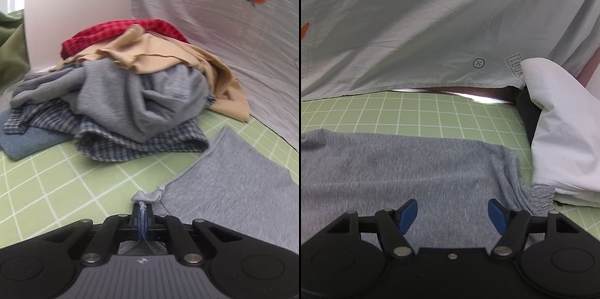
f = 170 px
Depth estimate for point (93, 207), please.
I'd say 0.162 m.
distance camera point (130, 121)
Around 0.192 m.
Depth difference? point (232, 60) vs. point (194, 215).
I'd say 0.239 m.
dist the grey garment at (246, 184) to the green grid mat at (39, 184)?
It comes to 0.262 m.
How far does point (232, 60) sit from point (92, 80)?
It comes to 0.407 m.
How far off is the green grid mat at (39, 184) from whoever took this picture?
Its depth is about 0.174 m.
